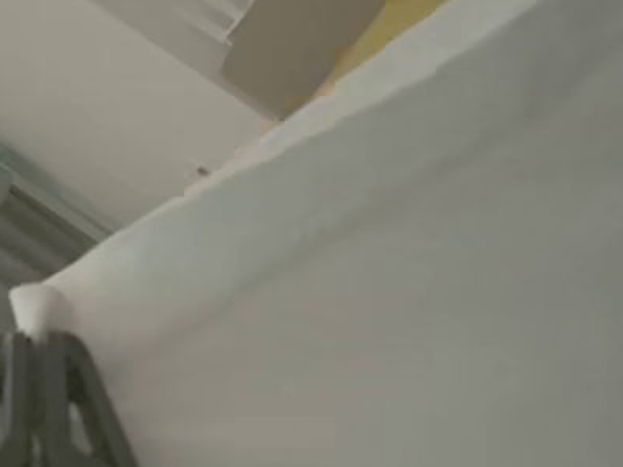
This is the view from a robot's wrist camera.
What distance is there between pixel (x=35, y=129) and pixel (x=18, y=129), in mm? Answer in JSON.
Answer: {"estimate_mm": 141}
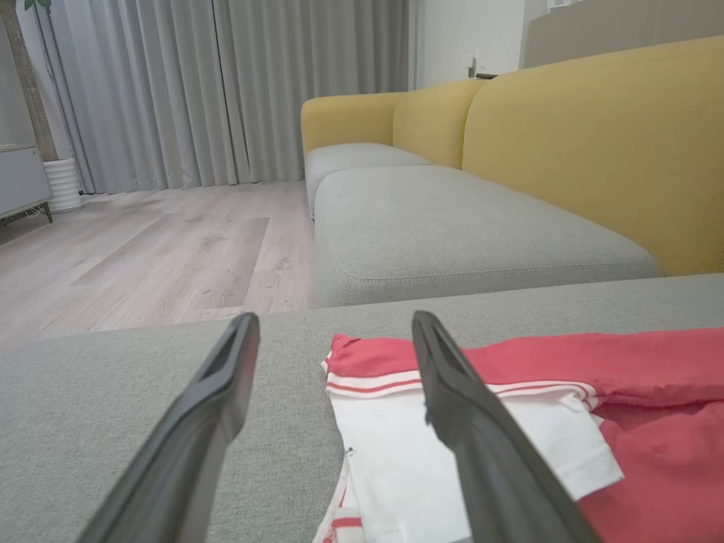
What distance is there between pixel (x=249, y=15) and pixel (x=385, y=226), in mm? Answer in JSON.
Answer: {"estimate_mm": 3170}
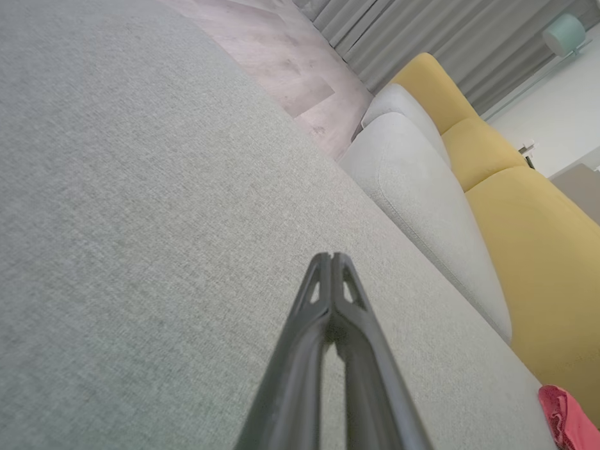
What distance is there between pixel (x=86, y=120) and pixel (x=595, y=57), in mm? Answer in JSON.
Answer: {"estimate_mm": 3328}
